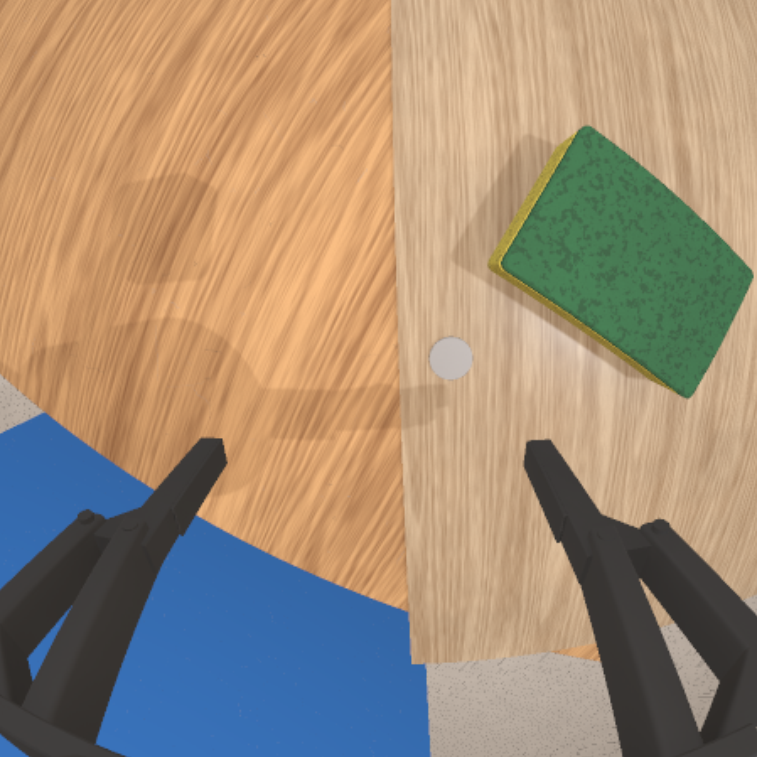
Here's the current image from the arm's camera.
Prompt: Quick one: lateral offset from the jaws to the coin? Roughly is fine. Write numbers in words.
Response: thirty millimetres to the right

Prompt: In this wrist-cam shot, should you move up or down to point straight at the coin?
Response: up

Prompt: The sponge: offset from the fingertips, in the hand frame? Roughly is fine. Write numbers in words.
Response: ninety-three millimetres to the right, fifty-eight millimetres up, thirty-two millimetres forward

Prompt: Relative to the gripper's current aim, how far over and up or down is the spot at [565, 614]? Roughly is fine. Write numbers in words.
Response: one hundred six millimetres to the right, one hundred forty-six millimetres down

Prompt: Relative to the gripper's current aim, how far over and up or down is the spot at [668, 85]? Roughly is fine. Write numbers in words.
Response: one hundred forty-two millimetres to the right, one hundred forty-nine millimetres up

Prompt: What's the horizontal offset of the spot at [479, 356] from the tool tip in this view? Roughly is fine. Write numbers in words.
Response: forty-three millimetres to the right

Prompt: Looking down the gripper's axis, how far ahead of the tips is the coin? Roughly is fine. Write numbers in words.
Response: fifty-eight millimetres

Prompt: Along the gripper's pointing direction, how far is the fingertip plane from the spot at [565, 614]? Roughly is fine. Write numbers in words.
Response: thirty-nine millimetres

